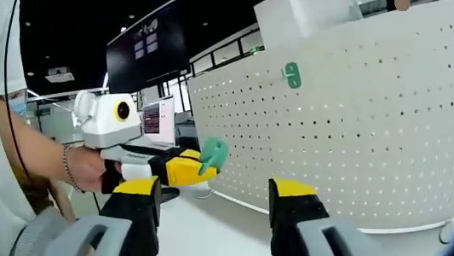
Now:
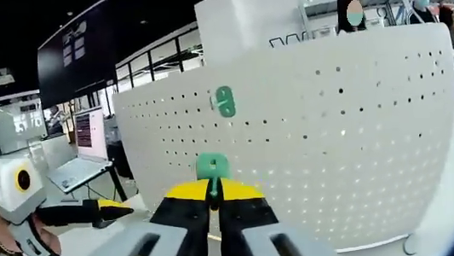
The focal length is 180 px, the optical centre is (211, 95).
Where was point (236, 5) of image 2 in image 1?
[293, 5]
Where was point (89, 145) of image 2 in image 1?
[157, 132]
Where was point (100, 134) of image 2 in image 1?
[169, 121]
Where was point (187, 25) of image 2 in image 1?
[248, 26]
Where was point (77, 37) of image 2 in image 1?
[149, 33]
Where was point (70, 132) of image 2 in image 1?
hidden
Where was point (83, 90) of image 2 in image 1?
[155, 80]
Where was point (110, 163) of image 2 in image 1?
[176, 147]
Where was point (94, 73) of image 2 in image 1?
[166, 65]
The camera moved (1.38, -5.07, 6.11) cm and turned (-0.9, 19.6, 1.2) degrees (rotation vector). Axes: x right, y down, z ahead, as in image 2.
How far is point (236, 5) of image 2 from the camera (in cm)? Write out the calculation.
Same point in image 1: (293, 5)
Lens distortion: too large to triangulate
Depth by eye ≈ 261.1 cm
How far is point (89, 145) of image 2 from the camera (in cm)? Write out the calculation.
Same point in image 1: (157, 132)
Lens distortion: too large to triangulate
Depth by eye ≈ 68.5 cm
